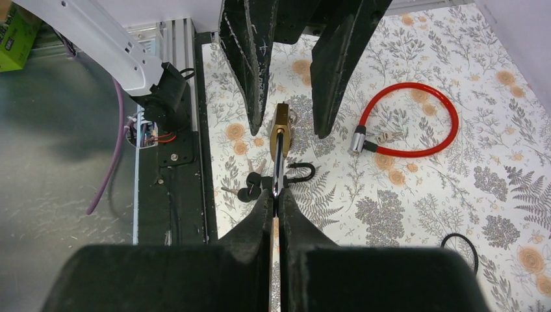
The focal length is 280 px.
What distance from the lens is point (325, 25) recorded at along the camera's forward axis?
0.21 metres

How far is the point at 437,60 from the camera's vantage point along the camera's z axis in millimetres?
644

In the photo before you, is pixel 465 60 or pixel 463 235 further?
pixel 465 60

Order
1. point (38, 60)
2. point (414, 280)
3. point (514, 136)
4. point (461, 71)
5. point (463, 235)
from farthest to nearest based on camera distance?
point (38, 60) > point (461, 71) > point (514, 136) > point (463, 235) > point (414, 280)

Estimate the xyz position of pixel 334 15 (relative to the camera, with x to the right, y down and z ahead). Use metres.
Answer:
(0.037, -0.093, 0.181)

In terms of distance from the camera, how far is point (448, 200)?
51.5 cm

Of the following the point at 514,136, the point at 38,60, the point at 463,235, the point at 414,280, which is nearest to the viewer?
the point at 414,280

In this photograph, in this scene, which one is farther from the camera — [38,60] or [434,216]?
[38,60]

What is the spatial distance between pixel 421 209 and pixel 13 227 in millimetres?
755

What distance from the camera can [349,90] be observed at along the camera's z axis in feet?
2.03

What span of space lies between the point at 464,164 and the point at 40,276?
80.1 centimetres

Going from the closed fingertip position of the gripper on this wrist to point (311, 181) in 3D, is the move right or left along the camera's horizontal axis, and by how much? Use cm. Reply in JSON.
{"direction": "right", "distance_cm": 6.5}

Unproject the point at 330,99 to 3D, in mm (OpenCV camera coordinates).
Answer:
(34, -38, 181)

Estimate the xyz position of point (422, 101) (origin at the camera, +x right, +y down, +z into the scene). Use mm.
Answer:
(311, -125, 602)

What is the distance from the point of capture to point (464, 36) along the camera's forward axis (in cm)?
67.1

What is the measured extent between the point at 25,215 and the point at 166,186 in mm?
270

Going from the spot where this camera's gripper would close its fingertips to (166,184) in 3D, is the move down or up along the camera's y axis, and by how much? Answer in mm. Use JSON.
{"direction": "down", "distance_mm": 31}

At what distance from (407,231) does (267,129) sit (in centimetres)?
32.9

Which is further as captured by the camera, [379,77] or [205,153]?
[379,77]

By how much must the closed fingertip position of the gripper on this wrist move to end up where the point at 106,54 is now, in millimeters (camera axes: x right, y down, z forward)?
(-236, -163, 233)

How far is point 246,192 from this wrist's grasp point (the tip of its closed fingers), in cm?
38.2

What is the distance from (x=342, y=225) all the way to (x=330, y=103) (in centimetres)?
36.7

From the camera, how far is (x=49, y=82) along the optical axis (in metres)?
0.65

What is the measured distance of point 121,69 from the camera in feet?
1.34

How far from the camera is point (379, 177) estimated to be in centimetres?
53.8

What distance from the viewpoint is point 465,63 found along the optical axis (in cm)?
63.8

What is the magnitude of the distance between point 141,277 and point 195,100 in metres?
0.62
